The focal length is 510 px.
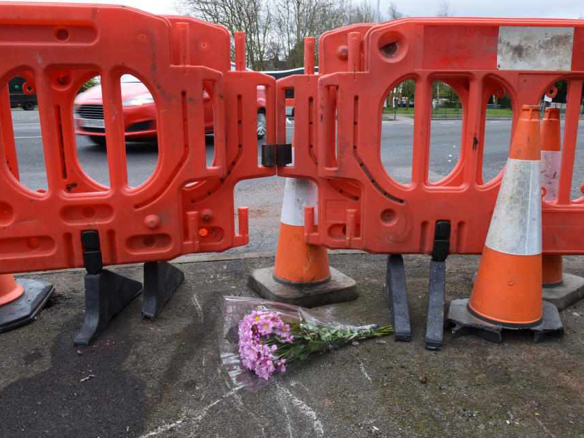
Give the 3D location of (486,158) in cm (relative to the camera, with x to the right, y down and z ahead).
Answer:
(406, -127, 1061)

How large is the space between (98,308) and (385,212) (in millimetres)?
1839

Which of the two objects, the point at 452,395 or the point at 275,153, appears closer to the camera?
the point at 452,395

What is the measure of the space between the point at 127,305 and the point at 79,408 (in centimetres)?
115

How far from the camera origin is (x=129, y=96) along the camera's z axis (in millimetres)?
9968

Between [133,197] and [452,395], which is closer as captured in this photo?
[452,395]

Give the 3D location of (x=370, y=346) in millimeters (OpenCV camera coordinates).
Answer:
(447, 724, 2885)

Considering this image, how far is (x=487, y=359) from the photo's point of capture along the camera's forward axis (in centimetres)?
272

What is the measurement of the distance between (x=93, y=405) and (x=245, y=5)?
37.3 metres

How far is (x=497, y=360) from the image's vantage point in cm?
271

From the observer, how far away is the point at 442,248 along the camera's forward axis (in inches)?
124

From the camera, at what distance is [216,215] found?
324cm

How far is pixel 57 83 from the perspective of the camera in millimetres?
3294

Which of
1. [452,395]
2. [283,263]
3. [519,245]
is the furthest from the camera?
[283,263]

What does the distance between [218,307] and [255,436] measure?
4.46 ft

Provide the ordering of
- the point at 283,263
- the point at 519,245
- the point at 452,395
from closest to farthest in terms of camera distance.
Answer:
the point at 452,395, the point at 519,245, the point at 283,263

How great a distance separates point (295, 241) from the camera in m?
3.58

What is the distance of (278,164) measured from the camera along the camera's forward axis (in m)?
3.24

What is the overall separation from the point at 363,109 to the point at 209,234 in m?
1.24

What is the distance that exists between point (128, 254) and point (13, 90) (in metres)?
23.9

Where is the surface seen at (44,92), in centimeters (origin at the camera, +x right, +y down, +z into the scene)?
(-134, -69, 277)

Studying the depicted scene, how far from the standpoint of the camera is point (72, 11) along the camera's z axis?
2.66 metres
